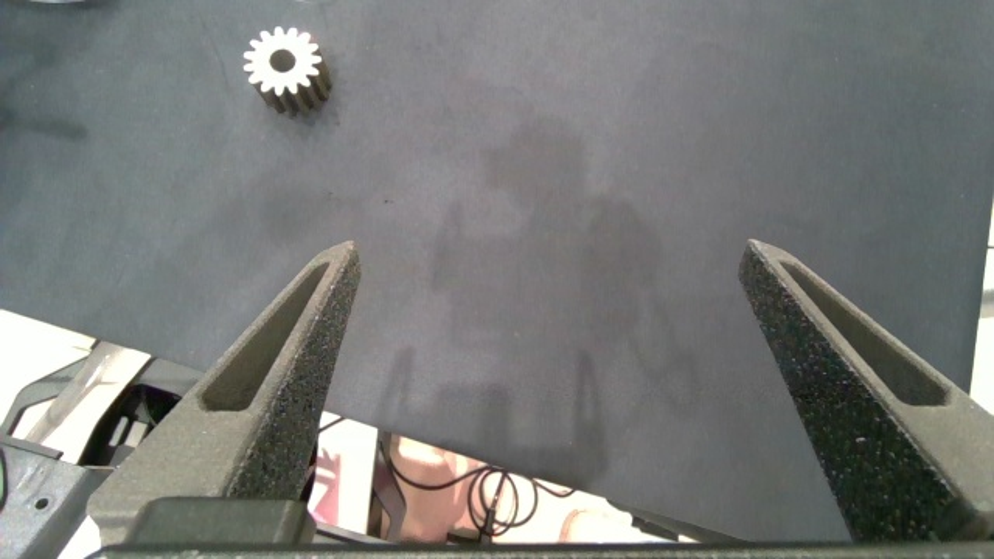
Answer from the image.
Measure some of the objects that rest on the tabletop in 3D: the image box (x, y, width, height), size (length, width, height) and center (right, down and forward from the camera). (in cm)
1. metal gear: [244, 26, 88, 89], [4.2, 4.0, 2.5], [-11.9, -11.8, 29.3] cm

